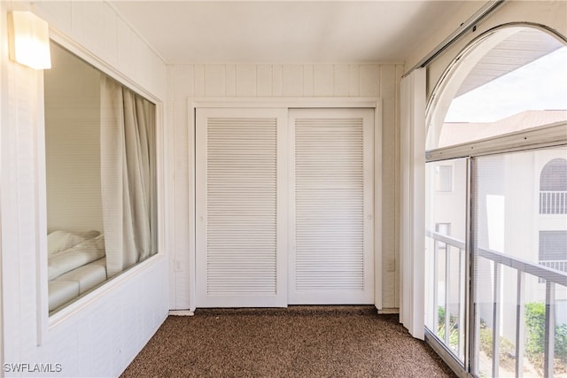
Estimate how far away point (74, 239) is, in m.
1.529
